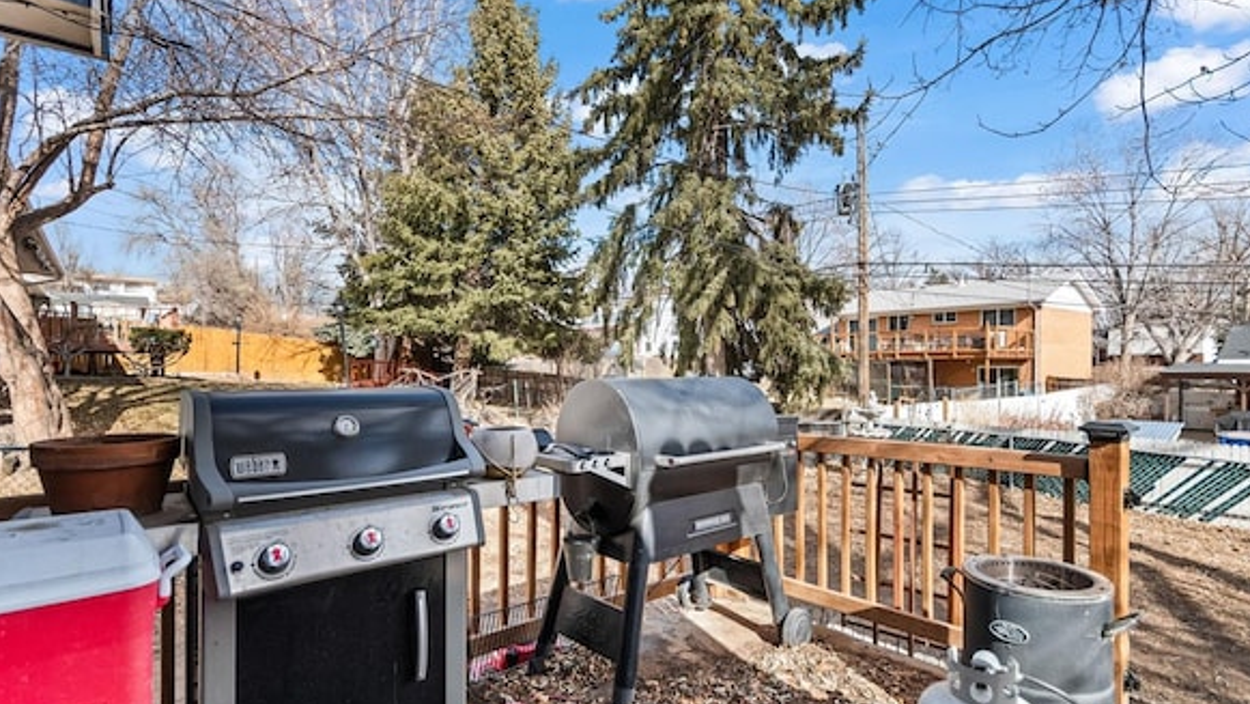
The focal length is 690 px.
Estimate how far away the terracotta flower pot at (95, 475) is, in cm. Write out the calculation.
Opposite edges: (28, 452), (180, 452)
Actual span ≈ 33.4 cm
Apparent span = 180 − 28 = 152 px
Distance = focal length × actual span ÷ apparent span = 690 × 33.4 ÷ 152 = 151.6 cm
